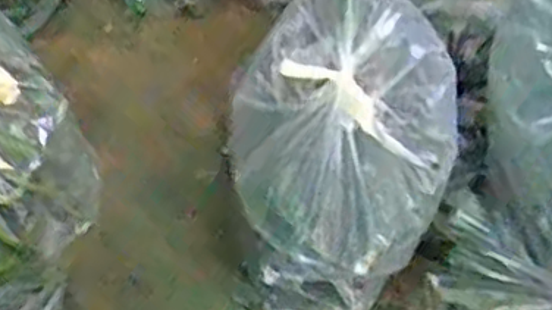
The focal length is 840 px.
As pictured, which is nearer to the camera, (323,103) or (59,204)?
(59,204)

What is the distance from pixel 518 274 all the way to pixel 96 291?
44.5 cm

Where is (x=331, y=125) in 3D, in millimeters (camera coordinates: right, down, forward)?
(53, -29, 829)

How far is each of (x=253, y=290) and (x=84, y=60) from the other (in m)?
0.437

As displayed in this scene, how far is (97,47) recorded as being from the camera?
3.767 feet

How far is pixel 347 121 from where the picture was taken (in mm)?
824

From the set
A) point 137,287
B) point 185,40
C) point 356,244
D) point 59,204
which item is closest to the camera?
point 59,204

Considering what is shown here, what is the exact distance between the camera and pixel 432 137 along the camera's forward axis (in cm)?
84.2

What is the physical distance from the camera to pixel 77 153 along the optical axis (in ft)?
2.002

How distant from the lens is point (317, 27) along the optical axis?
881mm

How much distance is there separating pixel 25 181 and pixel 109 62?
63.4 cm

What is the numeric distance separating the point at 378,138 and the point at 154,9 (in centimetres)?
49.2

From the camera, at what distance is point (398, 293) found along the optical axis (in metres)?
0.929

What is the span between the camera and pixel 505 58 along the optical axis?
0.912m

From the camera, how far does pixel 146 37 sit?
1.186 m

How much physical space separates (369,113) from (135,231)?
0.941ft

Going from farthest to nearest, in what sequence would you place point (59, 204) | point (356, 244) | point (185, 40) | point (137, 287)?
point (185, 40), point (137, 287), point (356, 244), point (59, 204)

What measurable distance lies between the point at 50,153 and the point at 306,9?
0.392m

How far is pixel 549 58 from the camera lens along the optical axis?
83.0 centimetres

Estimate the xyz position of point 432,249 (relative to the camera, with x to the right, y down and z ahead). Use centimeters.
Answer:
(16.8, 10.2, 92.7)

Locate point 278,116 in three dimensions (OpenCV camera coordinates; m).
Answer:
(0.002, -0.038, 0.846)

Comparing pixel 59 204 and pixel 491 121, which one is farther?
pixel 491 121
